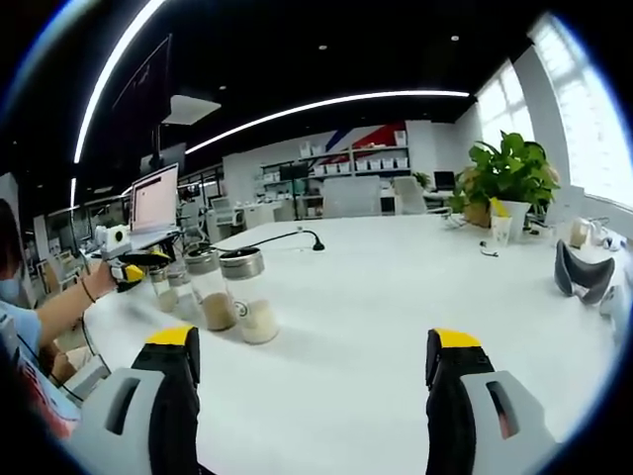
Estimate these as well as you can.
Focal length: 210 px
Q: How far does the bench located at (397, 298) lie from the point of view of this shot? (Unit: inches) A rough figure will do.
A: 13 in.
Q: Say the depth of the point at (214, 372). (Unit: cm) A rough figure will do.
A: Around 19 cm.
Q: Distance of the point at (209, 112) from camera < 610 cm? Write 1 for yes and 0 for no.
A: 1
